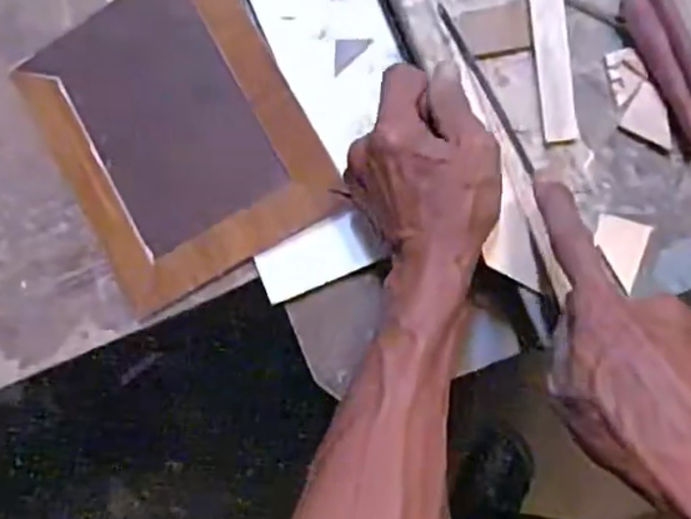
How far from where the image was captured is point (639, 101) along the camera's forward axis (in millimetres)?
455

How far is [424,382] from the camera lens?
1.197 feet

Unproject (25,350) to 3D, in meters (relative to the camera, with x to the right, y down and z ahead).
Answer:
(-0.220, 0.063, 0.492)

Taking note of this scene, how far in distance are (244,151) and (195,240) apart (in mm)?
66

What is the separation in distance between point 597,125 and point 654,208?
0.060m

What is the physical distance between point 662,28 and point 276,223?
0.257 m

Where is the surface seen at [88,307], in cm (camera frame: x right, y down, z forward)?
(-17.6, 3.3, 49.3)

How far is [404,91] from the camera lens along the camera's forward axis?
0.414 metres

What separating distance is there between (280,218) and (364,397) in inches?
6.40

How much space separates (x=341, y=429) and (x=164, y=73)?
272mm

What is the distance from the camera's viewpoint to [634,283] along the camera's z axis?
17.78 inches

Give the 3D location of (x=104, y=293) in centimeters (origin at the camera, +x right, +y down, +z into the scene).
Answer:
(-16.5, 2.3, 49.2)

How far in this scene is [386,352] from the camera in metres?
0.370

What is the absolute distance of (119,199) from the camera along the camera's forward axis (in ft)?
1.595

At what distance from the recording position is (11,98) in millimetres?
499

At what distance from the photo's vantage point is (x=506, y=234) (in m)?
0.428

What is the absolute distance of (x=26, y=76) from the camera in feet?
1.638

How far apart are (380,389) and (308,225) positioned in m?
0.153
